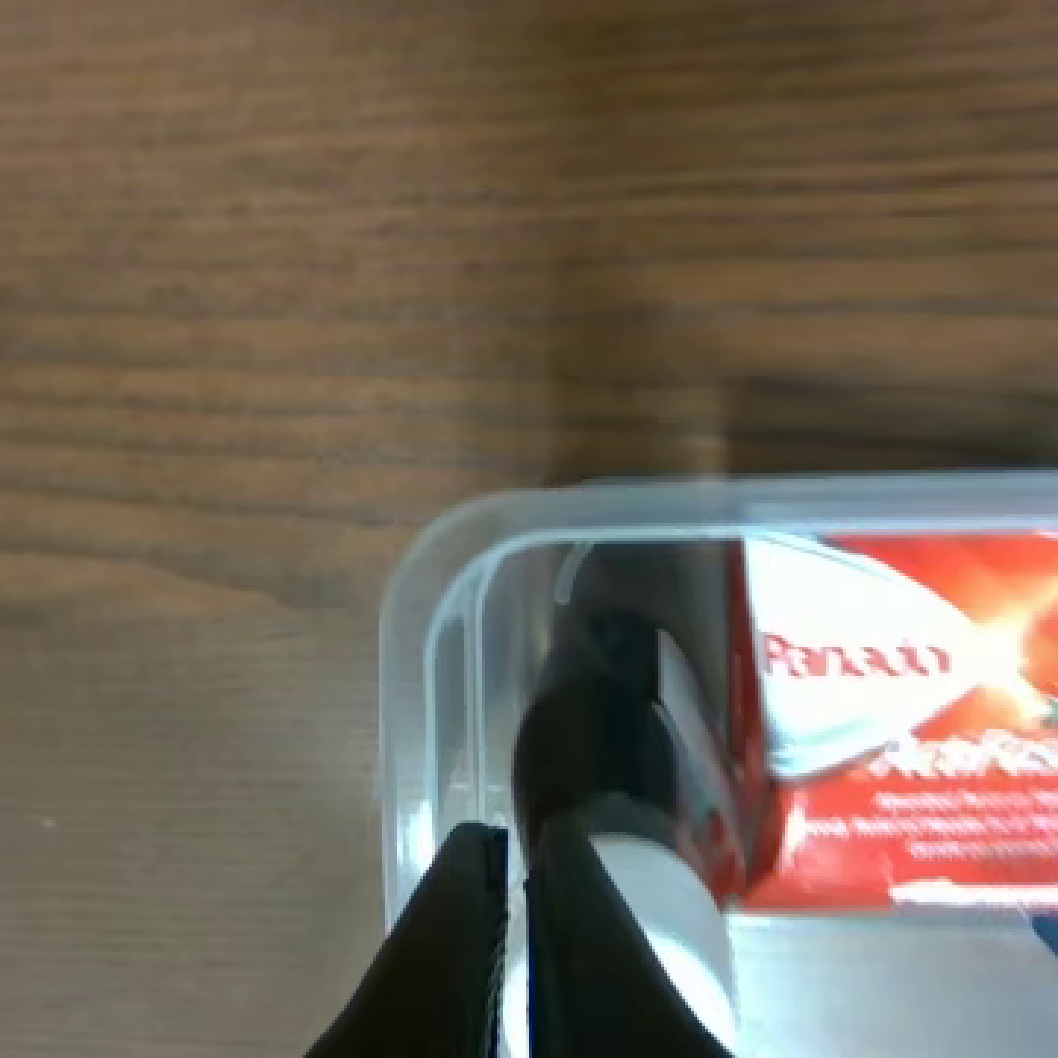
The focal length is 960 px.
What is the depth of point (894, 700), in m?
0.18
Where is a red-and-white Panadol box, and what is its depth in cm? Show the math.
Pixel: (921, 642)
Edges: (925, 537), (930, 904)
Size in the image = √((930 − 925)² + (904 − 537)²) = 367 px
Actual size ≈ 7.4 cm
Distance from the camera = focal length × actual size / size in the image = 960 × 7.4 / 367 = 19.4 cm
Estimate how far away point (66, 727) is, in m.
0.25
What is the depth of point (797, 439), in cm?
21.6
